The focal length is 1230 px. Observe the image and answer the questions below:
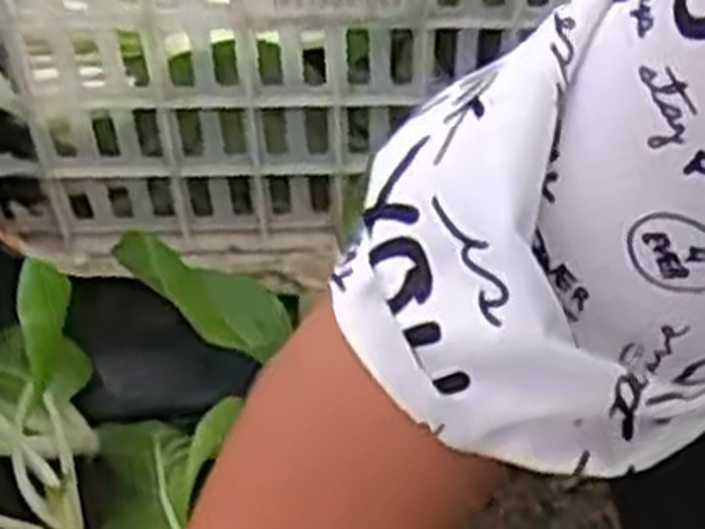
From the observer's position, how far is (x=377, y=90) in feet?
2.590

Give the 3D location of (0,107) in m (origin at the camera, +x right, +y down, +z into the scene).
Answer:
(-0.221, -0.100, 0.810)

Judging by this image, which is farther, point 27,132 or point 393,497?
point 27,132

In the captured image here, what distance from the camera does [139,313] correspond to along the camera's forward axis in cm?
86.2

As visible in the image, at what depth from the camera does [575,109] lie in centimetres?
27.7

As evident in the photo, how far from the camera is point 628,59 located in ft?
0.868

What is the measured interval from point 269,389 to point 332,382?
0.021 metres

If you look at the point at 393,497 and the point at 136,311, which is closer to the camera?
the point at 393,497

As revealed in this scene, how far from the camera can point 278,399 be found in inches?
13.43

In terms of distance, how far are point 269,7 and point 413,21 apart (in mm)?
88

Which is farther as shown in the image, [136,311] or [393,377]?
[136,311]

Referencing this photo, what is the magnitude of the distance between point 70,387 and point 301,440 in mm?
494

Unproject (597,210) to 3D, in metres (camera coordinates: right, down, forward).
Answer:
(0.056, -0.012, 0.276)

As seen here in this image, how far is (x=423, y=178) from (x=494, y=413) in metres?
0.058

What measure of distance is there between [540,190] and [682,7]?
0.053 m

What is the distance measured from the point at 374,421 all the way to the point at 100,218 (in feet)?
1.955

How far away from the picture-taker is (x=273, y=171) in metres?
0.853

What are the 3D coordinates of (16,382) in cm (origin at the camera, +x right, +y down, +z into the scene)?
(-20.6, 7.3, 79.3)

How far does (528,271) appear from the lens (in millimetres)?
274

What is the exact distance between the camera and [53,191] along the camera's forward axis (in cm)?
87.5

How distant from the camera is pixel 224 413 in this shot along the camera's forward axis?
2.302 ft
